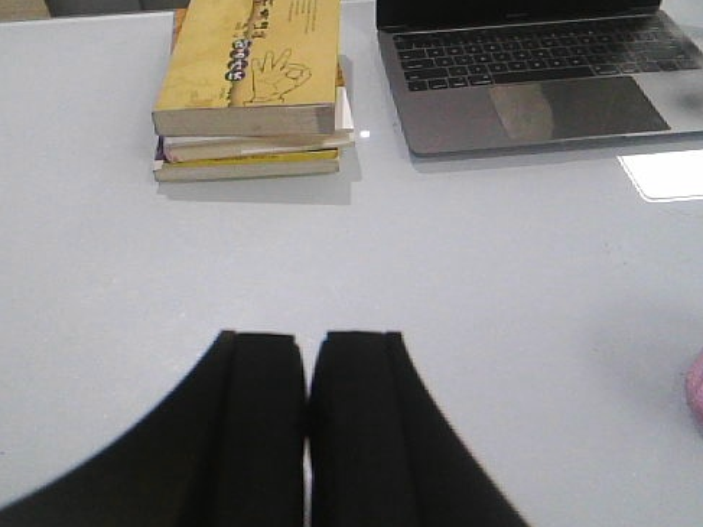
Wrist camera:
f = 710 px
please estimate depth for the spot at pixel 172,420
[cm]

Roughly 8.7 centimeters from the viewpoint.

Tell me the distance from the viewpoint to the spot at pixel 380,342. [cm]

Maybe 11.2 centimeters.

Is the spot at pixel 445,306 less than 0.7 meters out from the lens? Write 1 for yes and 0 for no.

1

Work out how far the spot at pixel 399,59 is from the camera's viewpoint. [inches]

That's 27.2 inches.

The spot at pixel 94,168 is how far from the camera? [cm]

It's 59.2 centimeters away.

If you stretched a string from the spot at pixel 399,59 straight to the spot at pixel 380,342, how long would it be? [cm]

Just about 61.8 centimeters.

